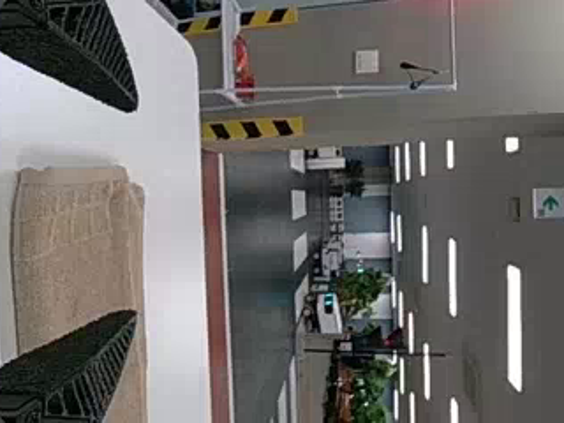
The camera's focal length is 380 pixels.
Q: How far is the point at x=53, y=237 from where the picture was taken?
A: approximately 0.32 m
Q: Which is further off, the point at x=517, y=360 or the point at x=168, y=111?
A: the point at x=517, y=360
Q: please estimate depth for the point at x=538, y=191
A: approximately 2.77 m
Q: The point at x=420, y=18: more than 1 m from the lens or not? Write 1 for yes and 0 for no.
A: 1
Q: The point at x=369, y=99 is how far from the camera?
A: approximately 2.08 m
Q: In the actual world, the point at x=53, y=237 is how far from the point at x=538, y=191?
A: approximately 3.23 m
